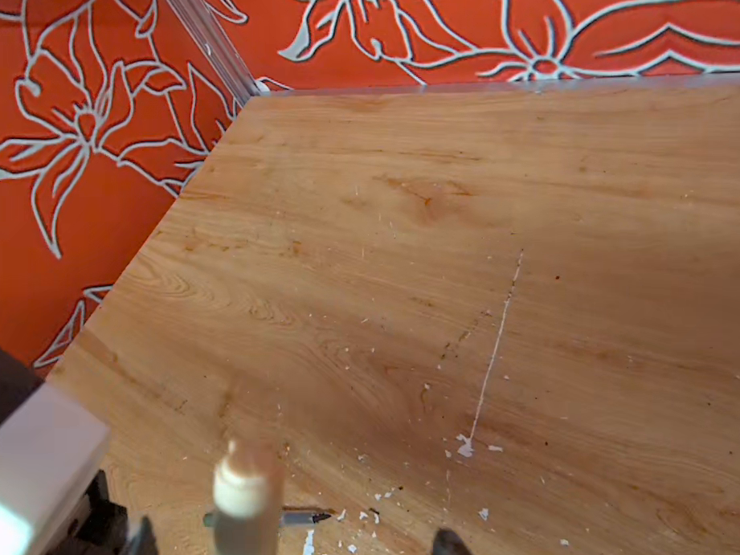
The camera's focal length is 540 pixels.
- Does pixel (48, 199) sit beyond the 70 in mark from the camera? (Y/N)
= N
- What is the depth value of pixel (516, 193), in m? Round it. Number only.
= 0.54
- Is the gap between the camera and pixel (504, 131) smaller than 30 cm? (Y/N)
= N
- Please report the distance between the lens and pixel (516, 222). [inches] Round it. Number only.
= 20
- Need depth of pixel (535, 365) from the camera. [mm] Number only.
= 437
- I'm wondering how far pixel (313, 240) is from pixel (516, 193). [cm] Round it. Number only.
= 22
